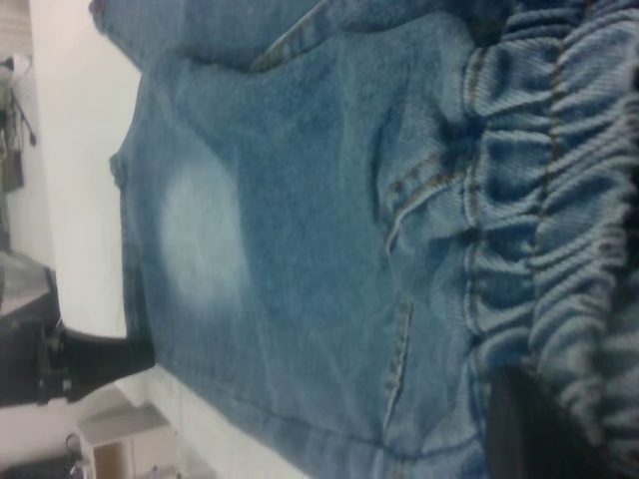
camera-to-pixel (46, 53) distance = 75 centimetres
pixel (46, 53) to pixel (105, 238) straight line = 29 centimetres
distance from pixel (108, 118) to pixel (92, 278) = 22 centimetres
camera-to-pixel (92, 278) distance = 68 centimetres
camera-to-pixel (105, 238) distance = 60 centimetres
